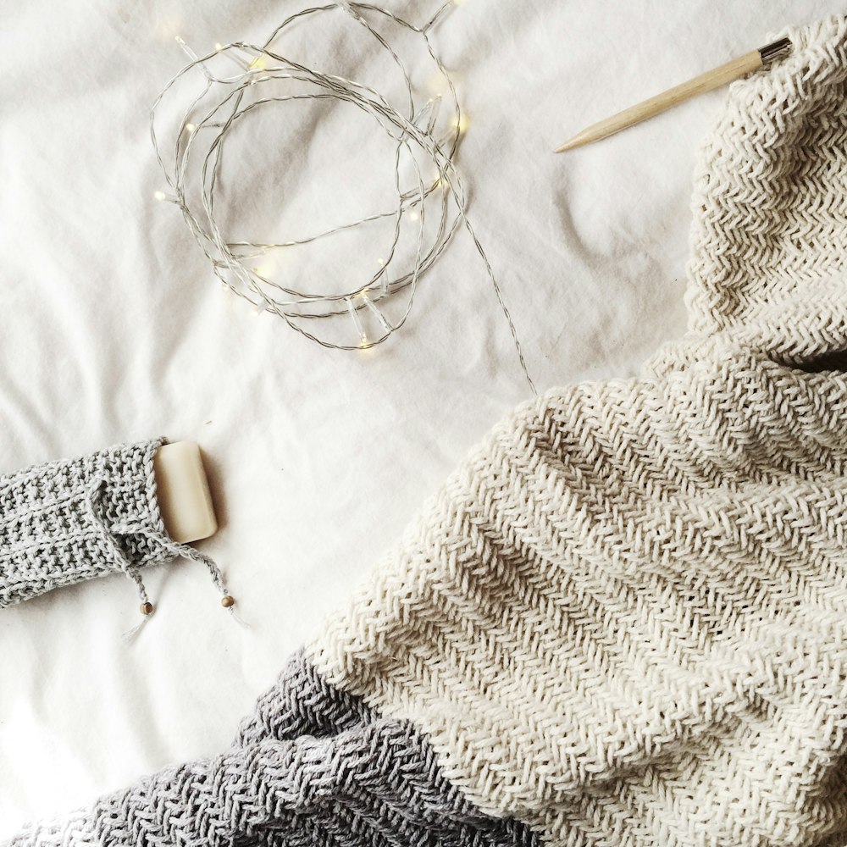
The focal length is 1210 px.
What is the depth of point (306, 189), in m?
0.63
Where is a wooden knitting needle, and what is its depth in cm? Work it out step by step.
Pixel: (678, 94)
Edge pixels: (553, 152), (790, 43)
Apparent span = √((790 − 553)² + (152 − 43)²) = 261 px
Actual span ≈ 13.0 cm
Depth = focal length × actual span ÷ apparent span = 1210 × 13.0 ÷ 261 = 60.3 cm
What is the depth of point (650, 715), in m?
0.56
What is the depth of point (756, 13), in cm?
60.7
